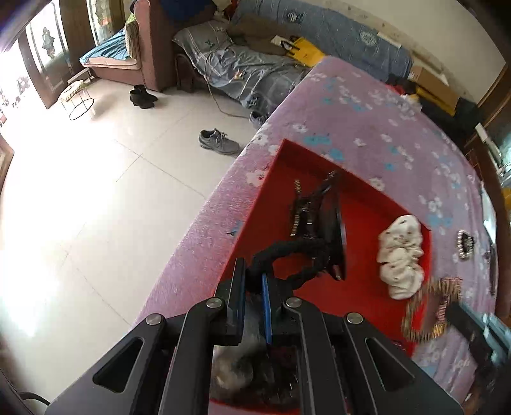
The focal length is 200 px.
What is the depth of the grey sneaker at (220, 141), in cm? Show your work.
Physical span ≈ 13.0 cm
Edges: (217, 153), (224, 132)
Span in pixels = √((224 − 217)² + (153 − 132)²) = 22 px
Distance = focal length × physical span ÷ span in pixels = 200 × 13.0 ÷ 22 = 118.2 cm
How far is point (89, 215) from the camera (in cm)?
88.2
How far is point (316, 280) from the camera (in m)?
0.170
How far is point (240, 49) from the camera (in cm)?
98.3
